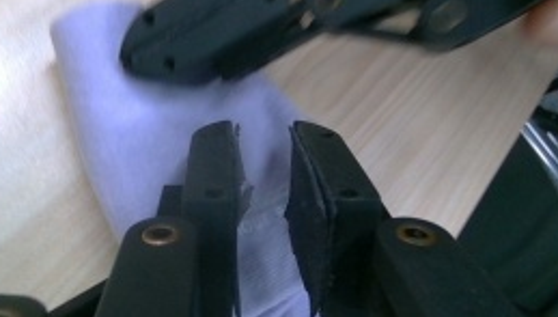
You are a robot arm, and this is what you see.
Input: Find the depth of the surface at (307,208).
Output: The surface at (307,208) sits about 8.6cm away.
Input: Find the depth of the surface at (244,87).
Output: The surface at (244,87) sits about 11.0cm away.
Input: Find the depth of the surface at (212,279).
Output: The surface at (212,279) sits about 7.4cm away.
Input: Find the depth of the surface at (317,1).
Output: The surface at (317,1) sits about 9.5cm away.
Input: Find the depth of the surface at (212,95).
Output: The surface at (212,95) sits about 10.4cm away.
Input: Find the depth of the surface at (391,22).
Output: The surface at (391,22) sits about 10.6cm away.
